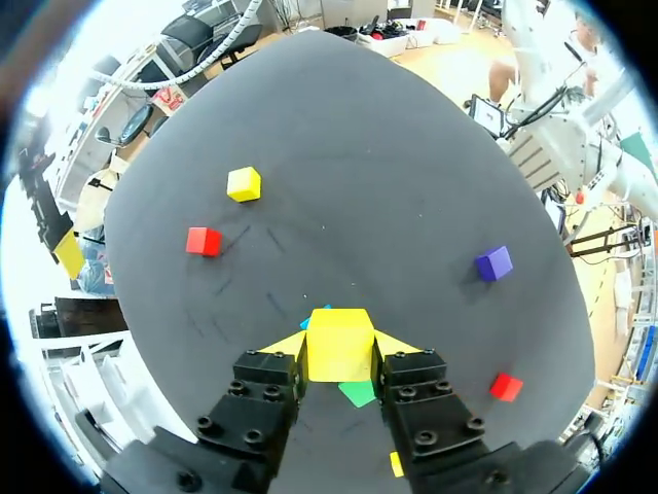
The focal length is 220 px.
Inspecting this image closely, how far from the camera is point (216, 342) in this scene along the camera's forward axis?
225 millimetres

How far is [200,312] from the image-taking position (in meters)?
0.232

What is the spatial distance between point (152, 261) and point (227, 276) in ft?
0.530

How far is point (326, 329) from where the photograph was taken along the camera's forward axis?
100 millimetres

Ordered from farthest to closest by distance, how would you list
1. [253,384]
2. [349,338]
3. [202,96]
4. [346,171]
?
[202,96]
[346,171]
[349,338]
[253,384]

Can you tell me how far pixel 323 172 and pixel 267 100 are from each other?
0.584 ft

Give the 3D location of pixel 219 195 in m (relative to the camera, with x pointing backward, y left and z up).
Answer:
(-0.251, 0.160, 0.076)

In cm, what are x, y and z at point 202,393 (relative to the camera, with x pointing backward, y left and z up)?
(-21.6, 19.8, -20.5)

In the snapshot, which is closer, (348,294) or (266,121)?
(348,294)

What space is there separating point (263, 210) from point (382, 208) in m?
0.138

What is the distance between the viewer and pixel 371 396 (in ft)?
0.497

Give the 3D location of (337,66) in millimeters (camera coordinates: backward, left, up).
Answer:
(-274, 2, 322)

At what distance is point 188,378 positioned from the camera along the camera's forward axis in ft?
0.720

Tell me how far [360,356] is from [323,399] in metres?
0.165

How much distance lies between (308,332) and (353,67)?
0.397 m

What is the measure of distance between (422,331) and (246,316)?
199 millimetres

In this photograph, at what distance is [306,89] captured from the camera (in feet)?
0.881

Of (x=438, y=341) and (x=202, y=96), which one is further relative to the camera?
(x=202, y=96)

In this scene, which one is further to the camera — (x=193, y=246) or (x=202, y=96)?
(x=202, y=96)

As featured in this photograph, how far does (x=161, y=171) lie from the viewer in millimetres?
271

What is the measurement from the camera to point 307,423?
0.205 meters

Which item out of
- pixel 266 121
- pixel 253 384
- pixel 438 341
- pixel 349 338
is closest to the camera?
pixel 253 384

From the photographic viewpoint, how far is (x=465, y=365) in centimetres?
20.2
